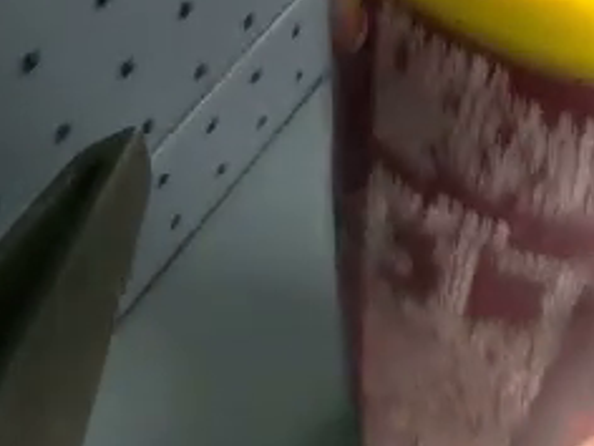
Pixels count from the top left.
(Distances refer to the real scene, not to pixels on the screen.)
Point (464, 99) and point (429, 114) are 0.2 inches apart.
The front-to-back separation from point (429, 114) back to point (242, 200) is 8.5 inches.
Subtracting the depth of point (464, 99) from that of point (252, 46) gives 7.8 inches.
Measured point to point, point (167, 89) and point (252, 46) are 1.7 inches apart.
The range from the camera to point (167, 89) is 9.7 inches.
From the lens, point (275, 306) is about 10.9 inches away.
Point (230, 278) is at a depth of 11.2 inches.
